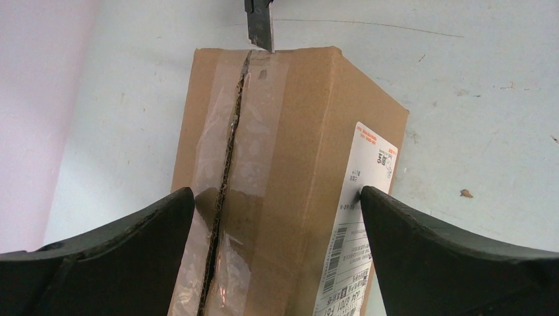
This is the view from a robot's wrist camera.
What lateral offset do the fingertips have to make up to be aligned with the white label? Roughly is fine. 3 cm to the right
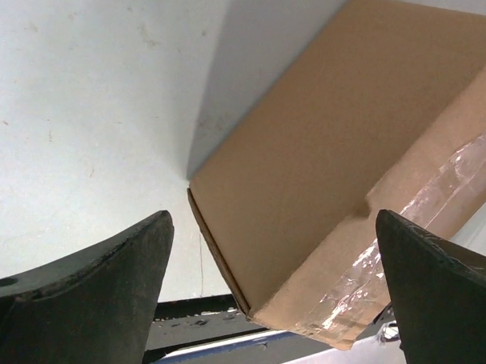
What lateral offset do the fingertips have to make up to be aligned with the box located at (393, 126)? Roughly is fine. 6 cm to the right
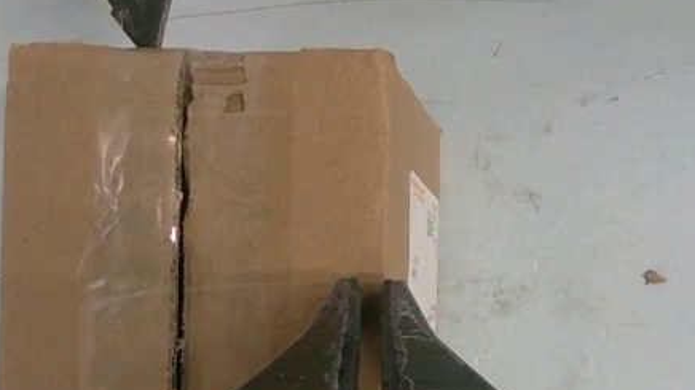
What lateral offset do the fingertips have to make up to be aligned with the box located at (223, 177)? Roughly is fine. 3 cm to the left
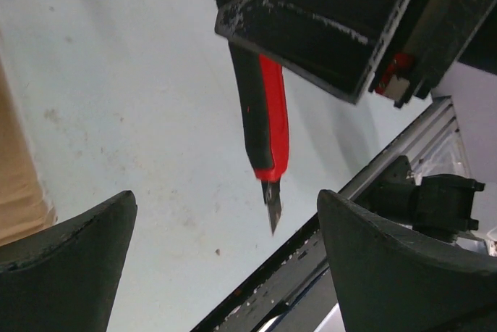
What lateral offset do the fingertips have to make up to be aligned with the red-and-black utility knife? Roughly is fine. 2 cm to the right
